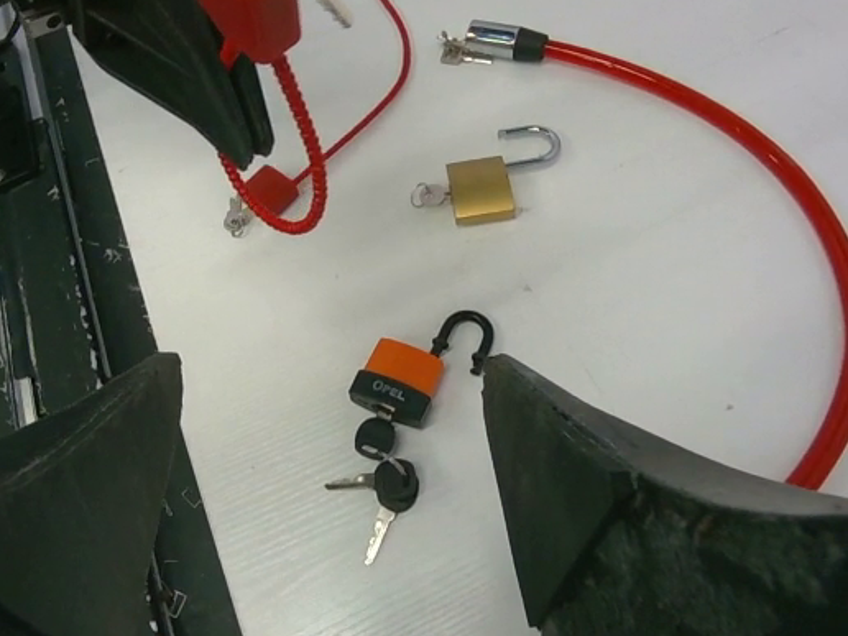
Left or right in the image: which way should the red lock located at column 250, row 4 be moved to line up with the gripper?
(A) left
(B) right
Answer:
(B) right
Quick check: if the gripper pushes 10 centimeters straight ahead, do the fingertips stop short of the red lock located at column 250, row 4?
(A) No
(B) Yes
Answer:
(A) No
